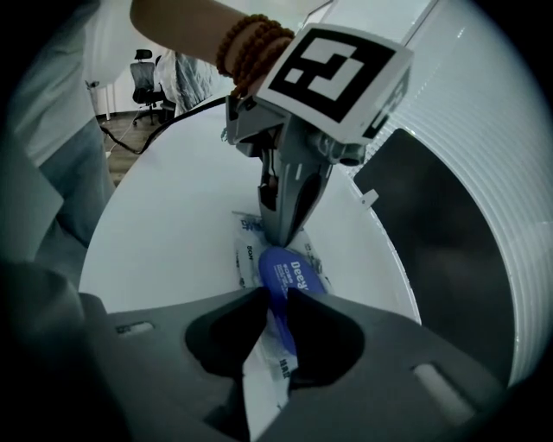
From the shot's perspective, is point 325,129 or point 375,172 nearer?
point 325,129

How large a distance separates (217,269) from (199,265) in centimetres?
2.1

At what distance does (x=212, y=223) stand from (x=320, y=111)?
168mm

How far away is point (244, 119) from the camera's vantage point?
104 millimetres

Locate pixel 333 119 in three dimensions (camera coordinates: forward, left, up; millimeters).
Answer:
(67, -36, 63)

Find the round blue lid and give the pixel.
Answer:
[293,278]

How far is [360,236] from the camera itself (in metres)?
0.28

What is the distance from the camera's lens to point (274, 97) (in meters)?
0.08

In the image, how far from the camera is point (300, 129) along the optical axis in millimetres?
96

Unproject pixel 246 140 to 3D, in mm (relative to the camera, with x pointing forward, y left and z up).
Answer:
(124, 32, 83)

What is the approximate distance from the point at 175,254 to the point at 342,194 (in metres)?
0.41

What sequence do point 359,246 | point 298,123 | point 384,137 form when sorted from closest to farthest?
point 298,123 → point 359,246 → point 384,137

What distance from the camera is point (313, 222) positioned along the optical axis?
0.787ft

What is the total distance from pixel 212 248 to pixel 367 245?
0.32 meters

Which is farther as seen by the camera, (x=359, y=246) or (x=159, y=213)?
(x=359, y=246)

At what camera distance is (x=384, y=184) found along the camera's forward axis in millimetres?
315

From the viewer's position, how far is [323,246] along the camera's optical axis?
21.5 cm

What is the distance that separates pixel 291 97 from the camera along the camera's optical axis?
0.241 ft
